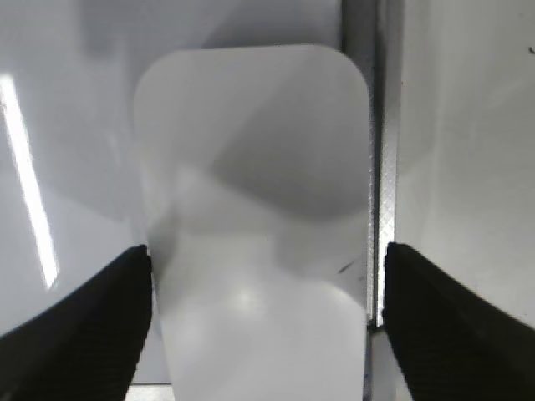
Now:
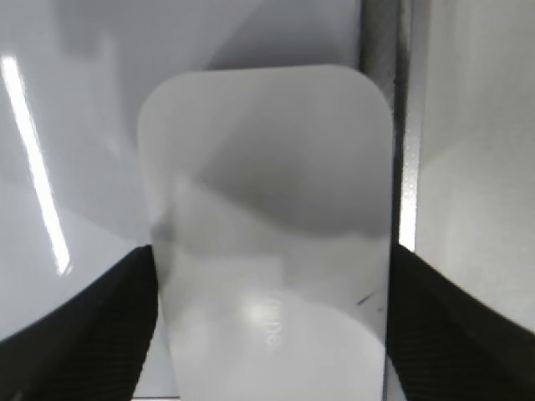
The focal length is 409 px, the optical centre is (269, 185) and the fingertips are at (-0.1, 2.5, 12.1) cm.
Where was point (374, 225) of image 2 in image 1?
[353, 199]
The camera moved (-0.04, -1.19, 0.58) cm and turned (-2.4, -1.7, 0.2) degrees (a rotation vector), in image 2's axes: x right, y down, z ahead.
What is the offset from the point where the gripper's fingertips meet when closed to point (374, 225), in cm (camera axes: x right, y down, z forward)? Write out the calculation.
Match in image 1: (353, 199)
Lens distortion: small
Without the rotation = (353, 199) rotated by (2.4, 1.7, -0.2) degrees = (366, 182)
Shift in y = 182 − 225 = -43 px
Pixels from centre = 182 − 185 = -3 px
Depth = (focal length × move down − pixels from centre × move ahead) ÷ shift = (409 × (-1.19) − (-3) × 0.58) ÷ (-43) = (-486.71 − (-1.74)) ÷ (-43) = -484.97 ÷ (-43) = 11.3 cm
Right of the camera = (x − centre x) × depth ÷ focal length = (374 − 269) × 11.3 ÷ 409 = 2.9 cm
Down from the camera = (y − centre y) × depth ÷ focal length = (225 − 185) × 11.3 ÷ 409 = 1.1 cm
Offset = (right, down, depth) − fingertips = (2.9, 1.1, 11.3) − (-0.1, 2.5, 12.1) = (3.0, -1.4, -0.8) cm
Would the fingertips close on that exact spot? maybe
